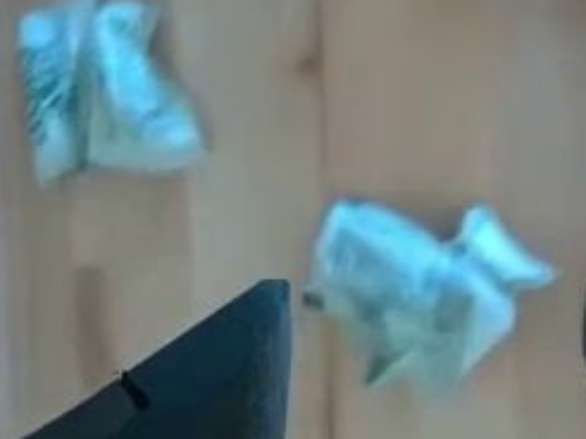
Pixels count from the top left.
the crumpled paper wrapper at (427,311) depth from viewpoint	182 millimetres
